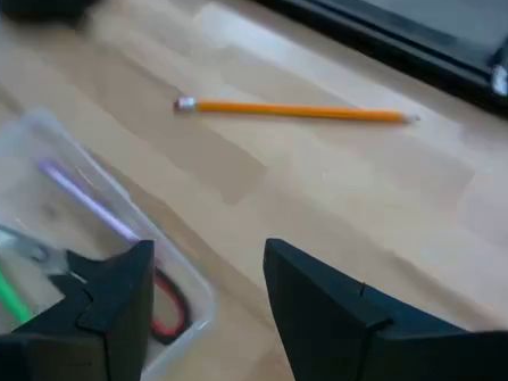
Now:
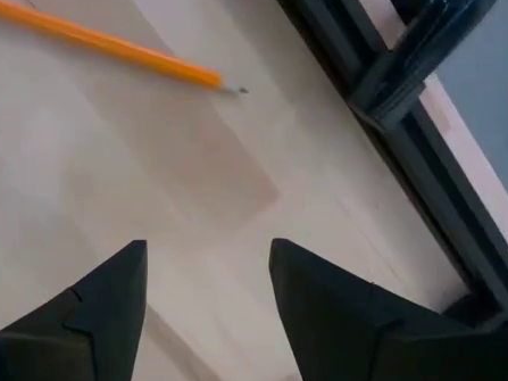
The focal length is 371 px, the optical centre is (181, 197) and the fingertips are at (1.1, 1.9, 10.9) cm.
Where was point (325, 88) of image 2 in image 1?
[472, 108]
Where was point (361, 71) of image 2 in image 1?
[488, 83]
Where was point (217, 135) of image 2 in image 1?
[413, 145]
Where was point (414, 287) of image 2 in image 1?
out of view
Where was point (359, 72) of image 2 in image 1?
[488, 84]
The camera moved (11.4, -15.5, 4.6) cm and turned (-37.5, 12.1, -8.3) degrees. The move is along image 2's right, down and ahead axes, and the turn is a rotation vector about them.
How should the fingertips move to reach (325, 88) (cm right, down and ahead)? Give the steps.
In image 1: (472, 108)
Lens distortion: small
Corrected for the turn = (472, 108) rotated by (37.5, -12.1, 8.3) degrees = (479, -143)
Shift in y = -143 - 88 = -231 px
Pixels from centre = -143 - 197 = -340 px
Depth = (focal length · move down - pixels from centre · move ahead) / shift = (371 · (-15.5) - (-340) · 4.6) / (-231) = (-5750.5 - (-1564)) / (-231) = -4186.5 / (-231) = 18.1 cm
Right of the camera = (x - centre x) · depth / focal length = (325 - 181) · 18.1 / 371 = 7.0 cm
Down from the camera = (y - centre y) · depth / focal length = (88 - 197) · 18.1 / 371 = -5.3 cm
From the fingertips = (right, down, depth) - fingertips = (7.0, -5.3, 18.1) - (1.1, 1.9, 10.9) = (5.9, -7.2, 7.2) cm
Between the fingers? no
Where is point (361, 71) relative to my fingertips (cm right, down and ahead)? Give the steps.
In image 1: (488, 83)
Lens distortion: small
Corrected for the turn = (488, 83) rotated by (37.5, -12.1, 8.3) degrees = (516, -179)
Shift in y = -179 - 71 = -250 px
Pixels from centre = -179 - 197 = -376 px
Depth = (focal length · move down - pixels from centre · move ahead) / shift = (371 · (-15.5) - (-376) · 4.6) / (-250) = (-5750.5 - (-1729.6)) / (-250) = -4020.9 / (-250) = 16.1 cm
Right of the camera = (x - centre x) · depth / focal length = (361 - 181) · 16.1 / 371 = 7.8 cm
Down from the camera = (y - centre y) · depth / focal length = (71 - 197) · 16.1 / 371 = -5.5 cm
From the fingertips = (right, down, depth) - fingertips = (7.8, -5.5, 16.1) - (1.1, 1.9, 10.9) = (6.7, -7.4, 5.2) cm
Between the fingers? no
